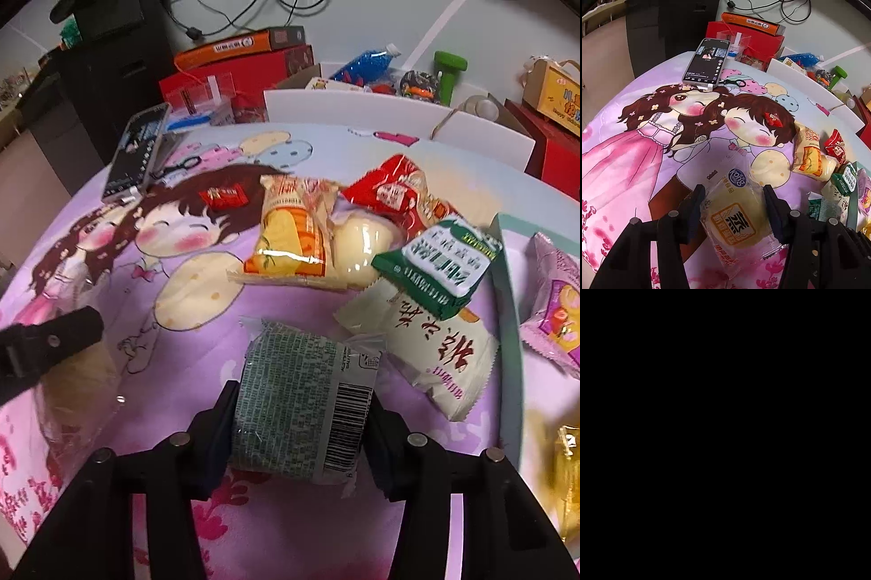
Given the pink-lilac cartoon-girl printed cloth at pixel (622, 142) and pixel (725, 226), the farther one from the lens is the pink-lilac cartoon-girl printed cloth at pixel (622, 142).
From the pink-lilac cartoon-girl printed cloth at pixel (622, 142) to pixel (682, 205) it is 0.167 meters.
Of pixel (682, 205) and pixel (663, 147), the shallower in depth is pixel (682, 205).
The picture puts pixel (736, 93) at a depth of 0.265 meters.
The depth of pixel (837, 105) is 0.323 meters.
